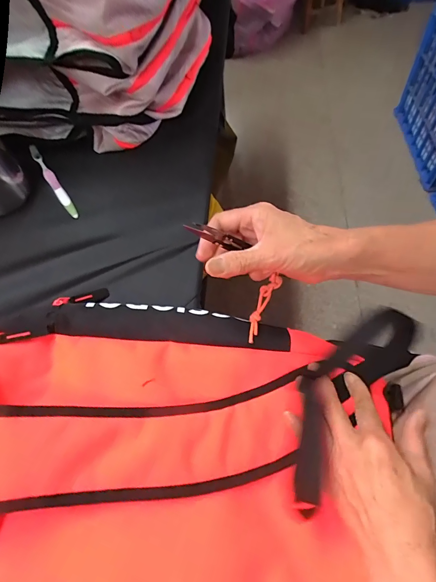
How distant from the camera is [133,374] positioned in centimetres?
33.7

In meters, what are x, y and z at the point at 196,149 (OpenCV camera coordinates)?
(-0.035, -0.236, 0.544)

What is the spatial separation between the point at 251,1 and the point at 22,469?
232.1cm

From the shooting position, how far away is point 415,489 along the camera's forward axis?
257 mm

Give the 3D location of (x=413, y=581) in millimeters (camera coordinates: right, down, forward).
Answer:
(135, 201, 225)

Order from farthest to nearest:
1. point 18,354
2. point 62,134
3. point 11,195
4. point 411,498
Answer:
1. point 62,134
2. point 11,195
3. point 18,354
4. point 411,498

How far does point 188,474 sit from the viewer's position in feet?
0.979

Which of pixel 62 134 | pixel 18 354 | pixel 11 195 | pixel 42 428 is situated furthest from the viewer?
pixel 62 134

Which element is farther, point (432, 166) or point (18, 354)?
point (432, 166)

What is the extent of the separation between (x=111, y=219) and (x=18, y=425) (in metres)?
0.298

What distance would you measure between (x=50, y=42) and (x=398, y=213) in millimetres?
1430

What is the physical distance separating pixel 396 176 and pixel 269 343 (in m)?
1.380

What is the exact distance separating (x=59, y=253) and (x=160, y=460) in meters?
0.327

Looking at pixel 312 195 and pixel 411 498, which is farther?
pixel 312 195

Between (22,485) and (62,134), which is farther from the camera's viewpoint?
(62,134)

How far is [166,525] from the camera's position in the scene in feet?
0.963

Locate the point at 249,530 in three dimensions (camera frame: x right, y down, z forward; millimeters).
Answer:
(29, 214, 292)

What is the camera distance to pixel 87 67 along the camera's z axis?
1.336 feet

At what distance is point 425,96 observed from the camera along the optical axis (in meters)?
1.487

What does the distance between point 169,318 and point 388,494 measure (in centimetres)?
25.6

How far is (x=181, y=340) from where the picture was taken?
1.196 ft

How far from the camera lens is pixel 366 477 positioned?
26.1cm

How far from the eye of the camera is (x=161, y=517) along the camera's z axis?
0.296 m
